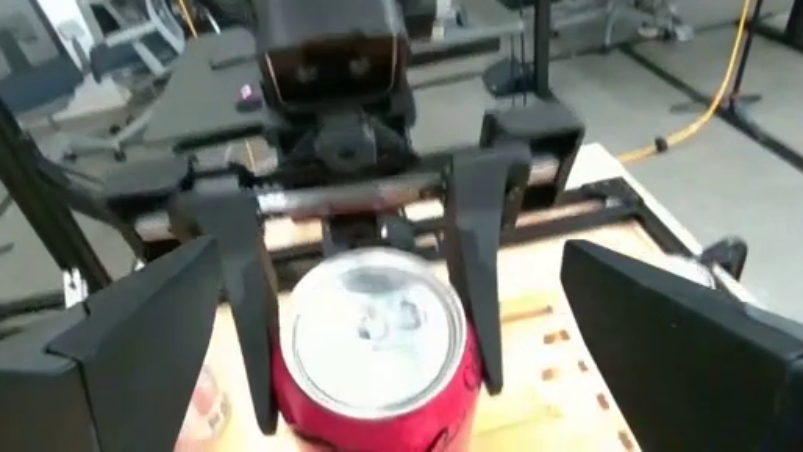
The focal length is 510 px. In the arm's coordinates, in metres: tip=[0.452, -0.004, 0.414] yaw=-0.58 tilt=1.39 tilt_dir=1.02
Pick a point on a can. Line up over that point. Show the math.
Can: at (375, 352)
Spot straight below the gripper: (427, 394)
Offset right in the picture ≈ -0.013 m
Offset up in the picture ≈ 0.012 m
Picture right, in the arm's axes = (cos(yaw), sin(yaw)) = (cos(-0.58), sin(-0.58)) = (0.836, -0.548)
Picture up, in the arm's axes = (-sin(yaw), cos(yaw)) = (0.548, 0.836)
Move = offset right × picture right + offset up × picture up = -0.013 × (0.836, -0.548) + 0.012 × (0.548, 0.836) = (-0.004, 0.017) m
Target = tip + move = (0.452, -0.004) + (-0.004, 0.017) = (0.448, 0.013) m
Distance to move = √((-0.004)² + 0.017²) = 0.017 m
Lined up already (within 0.02 m)? 0.017 < 0.02, so yes
